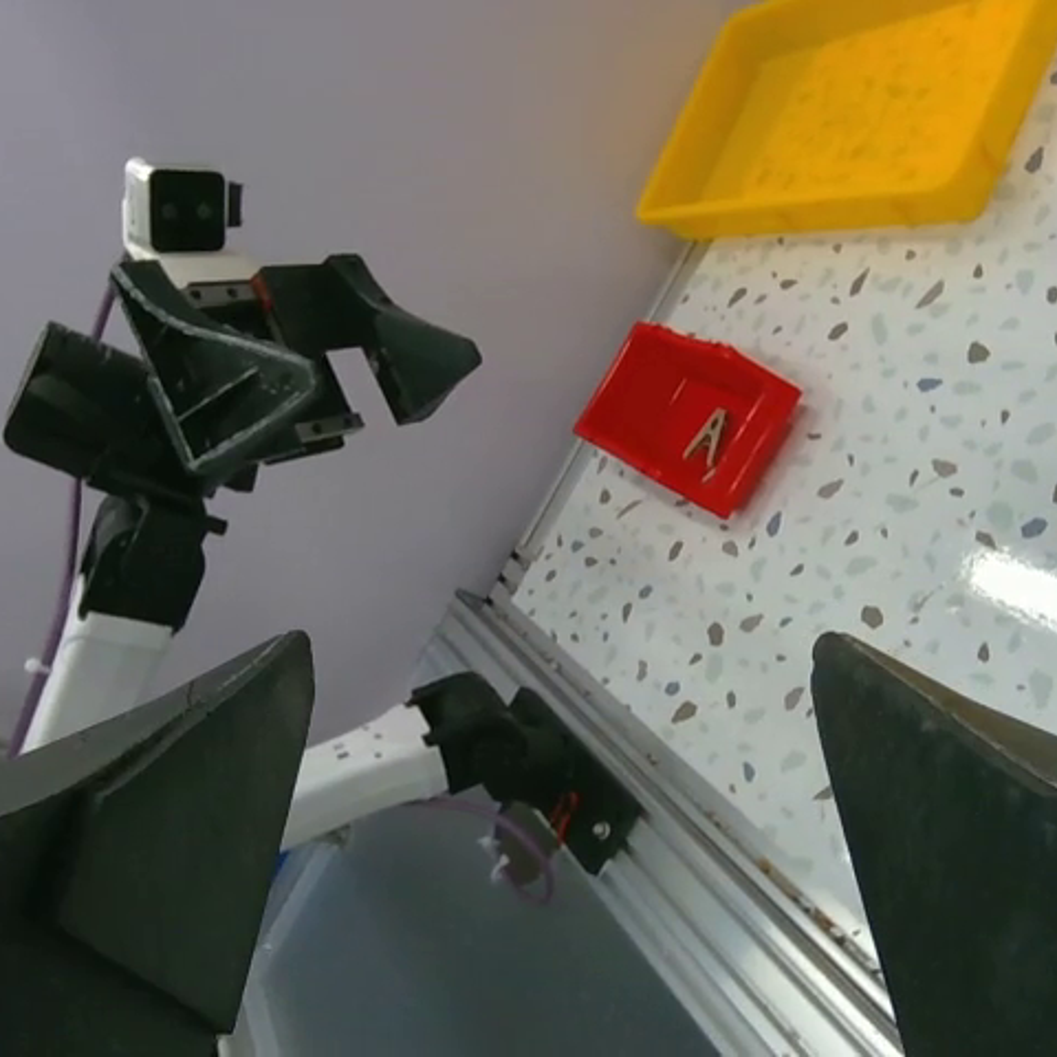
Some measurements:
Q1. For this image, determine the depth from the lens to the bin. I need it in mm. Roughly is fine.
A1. 795

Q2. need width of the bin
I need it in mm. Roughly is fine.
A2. 131

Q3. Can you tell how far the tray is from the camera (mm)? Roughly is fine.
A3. 800

